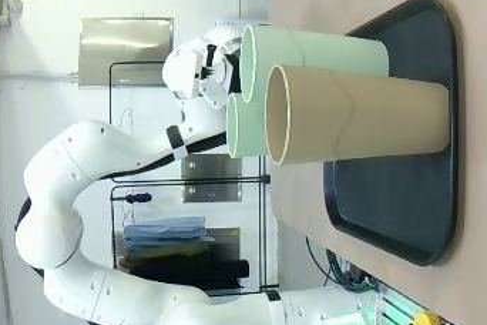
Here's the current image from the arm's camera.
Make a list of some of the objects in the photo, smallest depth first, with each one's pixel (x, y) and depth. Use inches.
- beige cup: [312, 114], 15.7 in
- light green cup: [264, 47], 20.2 in
- light green cup: [245, 121], 25.1 in
- blue folded cloth: [157, 233], 173.2 in

